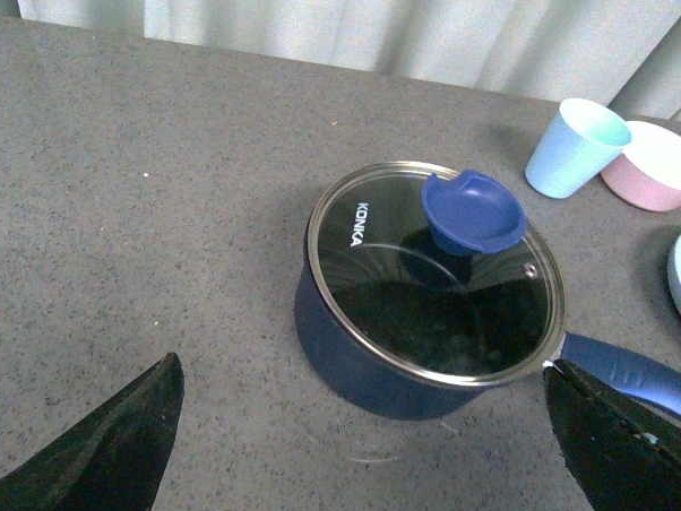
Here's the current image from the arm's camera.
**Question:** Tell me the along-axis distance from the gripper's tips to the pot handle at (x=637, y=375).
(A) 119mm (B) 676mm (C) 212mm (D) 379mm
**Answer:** (A)

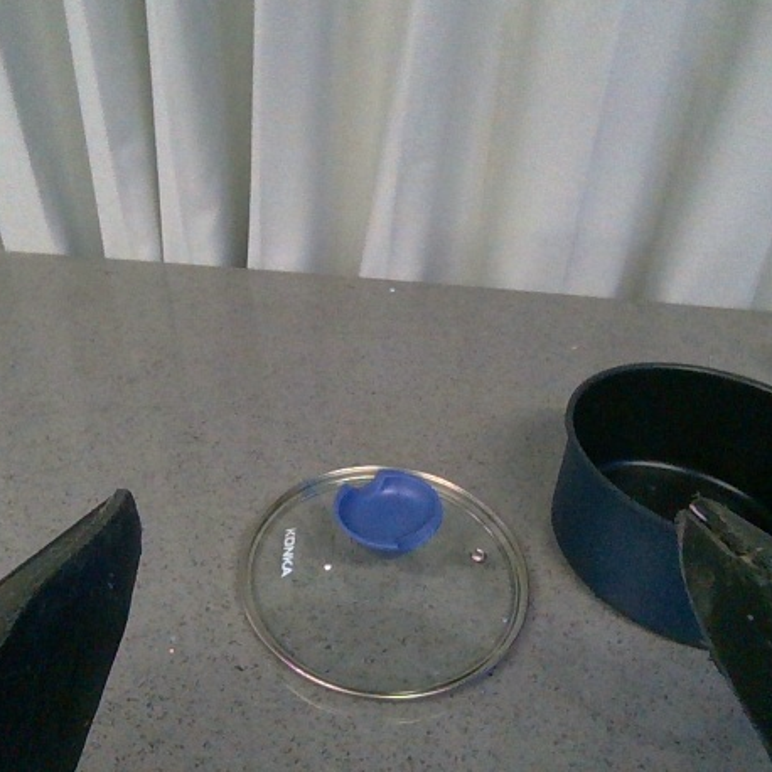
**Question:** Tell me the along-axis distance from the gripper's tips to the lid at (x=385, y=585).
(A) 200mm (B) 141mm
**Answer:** (A)

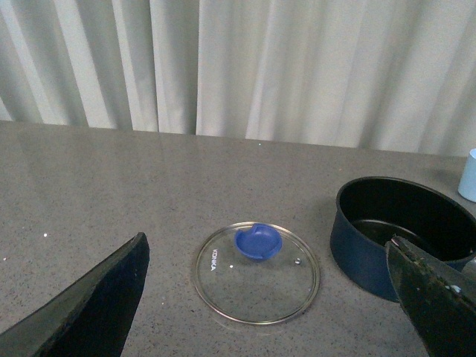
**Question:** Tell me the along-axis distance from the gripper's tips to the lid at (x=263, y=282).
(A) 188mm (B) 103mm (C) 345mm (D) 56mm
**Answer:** (A)

